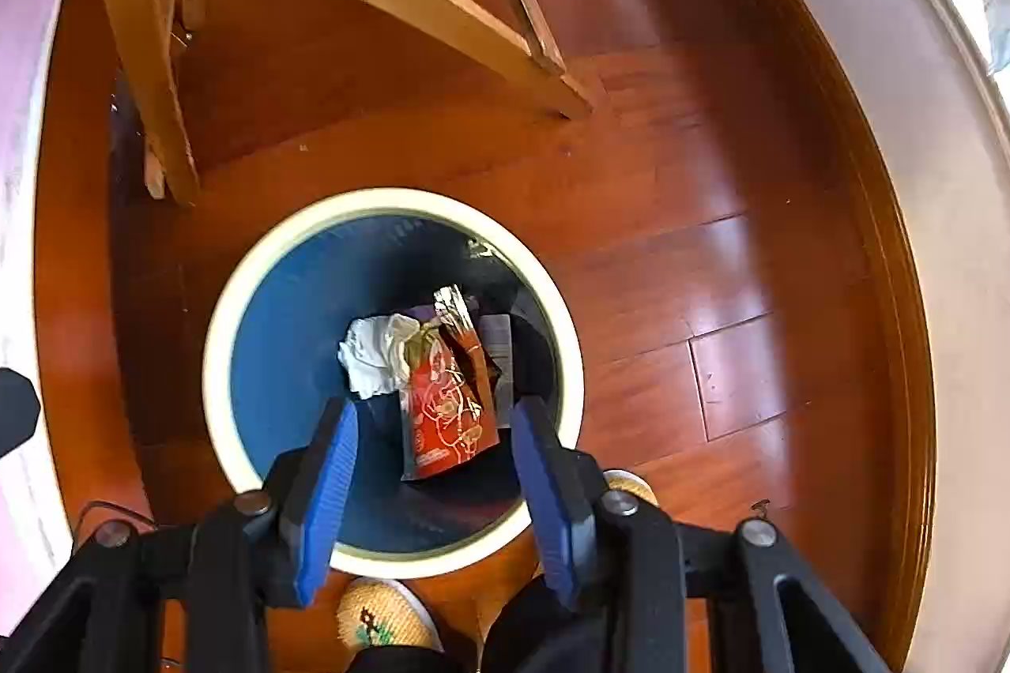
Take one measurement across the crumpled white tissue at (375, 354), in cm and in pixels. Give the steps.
Actual size ≈ 8.9 cm
Endpoints: (363, 399), (386, 315)
Size in the image = √((386 - 363)² + (399 - 315)²) = 87 px
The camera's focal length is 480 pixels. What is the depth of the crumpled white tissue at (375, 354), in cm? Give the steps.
Depth = focal length · actual size / size in the image = 480 · 8.9 / 87 = 49.1 cm
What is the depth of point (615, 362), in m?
0.488
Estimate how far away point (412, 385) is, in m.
0.427
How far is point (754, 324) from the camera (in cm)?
46.6
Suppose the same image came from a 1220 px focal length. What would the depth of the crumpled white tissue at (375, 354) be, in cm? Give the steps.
Depth = focal length · actual size / size in the image = 1220 · 8.9 / 87 = 124.8 cm
